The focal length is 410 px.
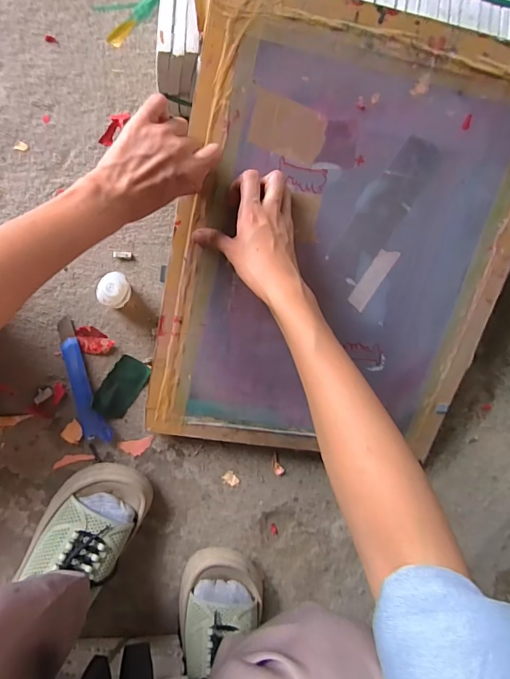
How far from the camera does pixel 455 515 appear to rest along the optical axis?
641mm

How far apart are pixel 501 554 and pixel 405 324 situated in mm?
429

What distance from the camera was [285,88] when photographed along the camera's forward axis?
359 millimetres

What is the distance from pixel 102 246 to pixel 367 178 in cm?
32.1

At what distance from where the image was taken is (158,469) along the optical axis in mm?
536

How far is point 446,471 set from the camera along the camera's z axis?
63.4 cm

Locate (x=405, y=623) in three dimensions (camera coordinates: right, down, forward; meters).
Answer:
(0.076, 0.146, 0.237)

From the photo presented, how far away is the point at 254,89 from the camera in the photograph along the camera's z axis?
1.161ft

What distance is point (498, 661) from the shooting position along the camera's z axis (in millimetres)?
218

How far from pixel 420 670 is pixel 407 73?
44.1cm

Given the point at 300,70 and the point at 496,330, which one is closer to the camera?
the point at 300,70

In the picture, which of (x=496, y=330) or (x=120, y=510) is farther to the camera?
(x=496, y=330)

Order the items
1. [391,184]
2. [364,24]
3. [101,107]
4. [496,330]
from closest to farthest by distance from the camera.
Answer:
[364,24] < [391,184] < [101,107] < [496,330]

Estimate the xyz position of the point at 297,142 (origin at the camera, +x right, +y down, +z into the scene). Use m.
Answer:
(0.038, -0.195, 0.384)

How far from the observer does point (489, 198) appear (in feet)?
1.44

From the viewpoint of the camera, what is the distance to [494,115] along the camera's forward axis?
397mm

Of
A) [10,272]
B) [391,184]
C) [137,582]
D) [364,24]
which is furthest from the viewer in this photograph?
[137,582]

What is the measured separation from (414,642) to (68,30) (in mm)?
663

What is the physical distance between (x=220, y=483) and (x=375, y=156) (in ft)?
1.43

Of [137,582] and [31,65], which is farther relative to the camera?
[137,582]

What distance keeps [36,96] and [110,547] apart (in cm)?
54.8

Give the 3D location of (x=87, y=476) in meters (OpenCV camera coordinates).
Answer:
(-0.207, 0.161, 0.491)

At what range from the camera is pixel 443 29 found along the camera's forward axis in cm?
36.1
